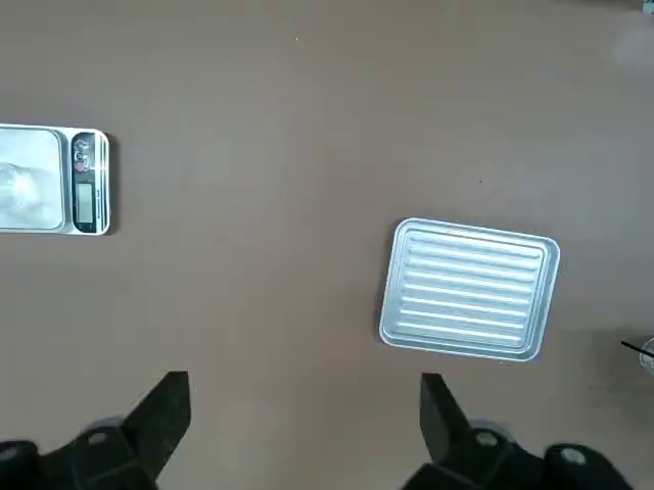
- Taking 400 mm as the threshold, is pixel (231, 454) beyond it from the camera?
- yep
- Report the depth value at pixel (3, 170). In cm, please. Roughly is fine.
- 55 cm
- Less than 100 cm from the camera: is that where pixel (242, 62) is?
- yep
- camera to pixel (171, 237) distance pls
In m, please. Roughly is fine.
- 0.59 m
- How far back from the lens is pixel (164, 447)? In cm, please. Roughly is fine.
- 12 cm
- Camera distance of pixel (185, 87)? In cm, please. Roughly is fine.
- 56 cm
